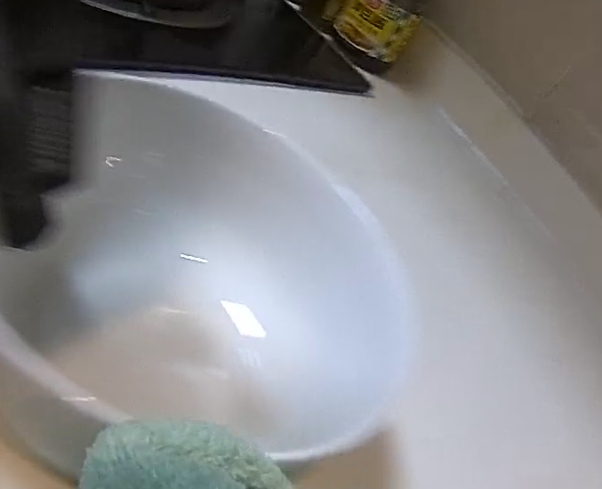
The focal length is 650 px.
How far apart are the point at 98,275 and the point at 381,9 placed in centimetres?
40.7

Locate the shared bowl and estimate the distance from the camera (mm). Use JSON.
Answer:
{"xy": [204, 279], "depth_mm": 251}

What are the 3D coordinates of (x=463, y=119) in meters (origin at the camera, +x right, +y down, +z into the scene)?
(0.150, -0.114, 0.582)

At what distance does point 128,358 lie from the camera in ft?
0.720

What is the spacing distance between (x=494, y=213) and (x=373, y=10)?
19.9cm

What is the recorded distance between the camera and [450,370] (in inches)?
13.13

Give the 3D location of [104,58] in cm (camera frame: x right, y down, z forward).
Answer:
(-10.7, -11.0, 36.0)

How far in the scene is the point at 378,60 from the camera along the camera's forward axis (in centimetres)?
57.3

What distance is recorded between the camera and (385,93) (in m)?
0.557

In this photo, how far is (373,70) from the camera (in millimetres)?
578

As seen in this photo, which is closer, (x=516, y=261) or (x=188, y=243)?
(x=188, y=243)

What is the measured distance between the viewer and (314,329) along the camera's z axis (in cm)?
24.0

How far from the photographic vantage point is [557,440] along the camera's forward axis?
0.349 meters

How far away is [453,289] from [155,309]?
0.682ft

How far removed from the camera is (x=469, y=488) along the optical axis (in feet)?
0.924

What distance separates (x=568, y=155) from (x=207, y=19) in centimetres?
31.1

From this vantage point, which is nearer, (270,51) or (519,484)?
(519,484)

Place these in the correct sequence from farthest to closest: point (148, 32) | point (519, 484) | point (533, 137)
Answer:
point (533, 137), point (148, 32), point (519, 484)
